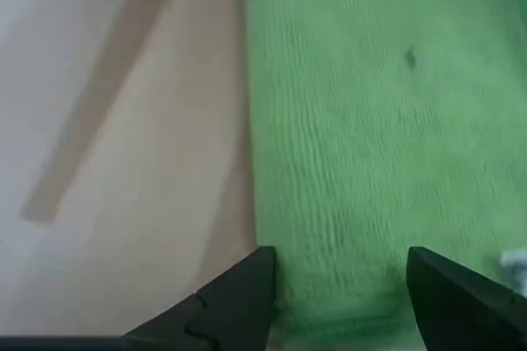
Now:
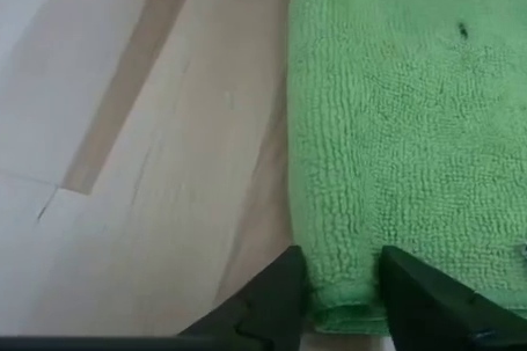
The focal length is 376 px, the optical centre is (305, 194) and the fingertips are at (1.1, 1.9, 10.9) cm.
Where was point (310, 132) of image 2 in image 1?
[282, 158]
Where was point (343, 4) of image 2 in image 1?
[302, 32]
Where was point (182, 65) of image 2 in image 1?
[148, 91]
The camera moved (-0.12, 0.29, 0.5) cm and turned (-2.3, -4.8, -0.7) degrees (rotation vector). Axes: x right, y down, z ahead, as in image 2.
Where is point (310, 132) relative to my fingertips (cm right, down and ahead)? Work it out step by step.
In image 1: (282, 158)
Lens distortion: small
With the camera's turn undone = (282, 158) rotated by (2.3, 4.8, 0.7) degrees = (314, 143)
Shift in y = 143 − 132 = 11 px
Pixels from centre = 143 − 194 = -51 px
Depth = (focal length × move down − pixels from centre × move ahead) ÷ shift = (376 × 0.29 − (-51) × 0.5) ÷ 11 = (109.04 − (-25.5)) ÷ 11 = 134.54 ÷ 11 = 12.2 cm
Right of the camera = (x − centre x) × depth ÷ focal length = (310 − 305) × 12.2 ÷ 376 = 0.2 cm
Down from the camera = (y − centre y) × depth ÷ focal length = (132 − 194) × 12.2 ÷ 376 = -2.0 cm
From the fingertips = (right, down, depth) − fingertips = (0.2, -2.0, 12.2) − (1.1, 1.9, 10.9) = (-0.9, -3.9, 1.3) cm
If I closed now, would that point be between the fingertips? no
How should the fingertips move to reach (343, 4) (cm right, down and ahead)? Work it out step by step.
In image 1: (302, 32)
Lens distortion: small, but the shift is too small to rely on once the turn is undone
Depth by eye ≈ 14.5 cm
Right of the camera = (x − centre x) × depth ÷ focal length = (343 − 305) × 14.5 ÷ 376 = 1.5 cm
Down from the camera = (y − centre y) × depth ÷ focal length = (4 − 194) × 14.5 ÷ 376 = -7.3 cm
From the fingertips = (right, down, depth) − fingertips = (1.5, -7.3, 14.5) − (1.1, 1.9, 10.9) = (0.4, -9.2, 3.6) cm
If I closed now, would that point be between the fingertips? no
